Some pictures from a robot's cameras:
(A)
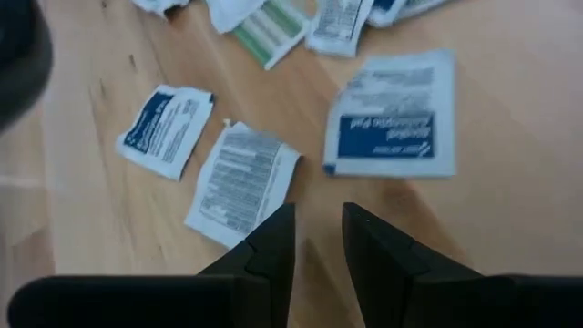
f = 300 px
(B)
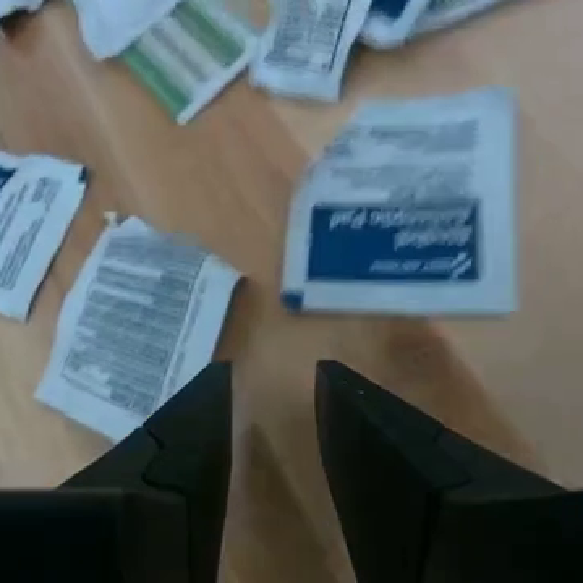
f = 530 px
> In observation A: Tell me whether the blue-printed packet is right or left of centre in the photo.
right
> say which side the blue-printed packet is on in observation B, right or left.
right
